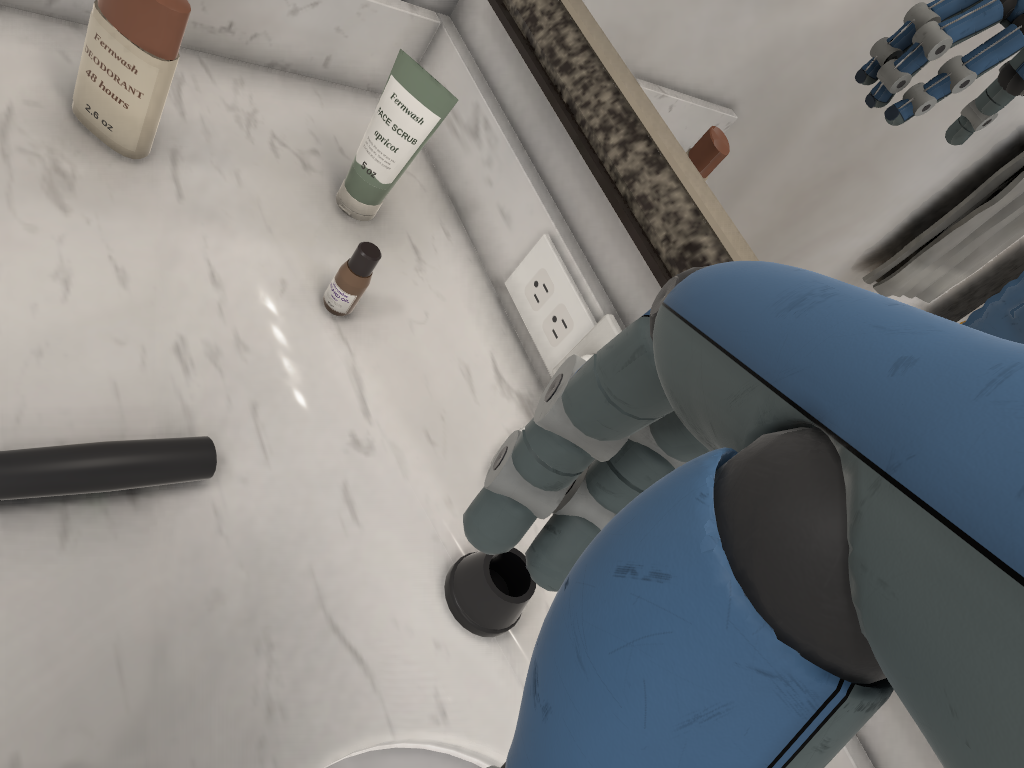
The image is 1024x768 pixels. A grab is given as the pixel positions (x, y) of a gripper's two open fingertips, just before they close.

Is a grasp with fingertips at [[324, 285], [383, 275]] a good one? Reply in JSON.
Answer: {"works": true}

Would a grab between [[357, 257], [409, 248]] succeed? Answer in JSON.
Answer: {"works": false, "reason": "misses"}

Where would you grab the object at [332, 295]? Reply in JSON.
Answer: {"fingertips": [[326, 262], [379, 294]]}

